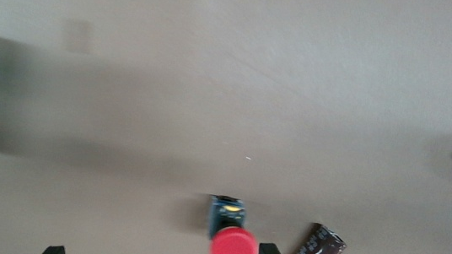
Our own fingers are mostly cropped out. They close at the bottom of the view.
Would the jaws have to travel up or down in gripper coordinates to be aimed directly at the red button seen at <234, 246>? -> down
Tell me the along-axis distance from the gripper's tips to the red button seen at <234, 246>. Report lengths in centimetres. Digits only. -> 9
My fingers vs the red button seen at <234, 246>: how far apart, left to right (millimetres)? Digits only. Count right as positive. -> 50
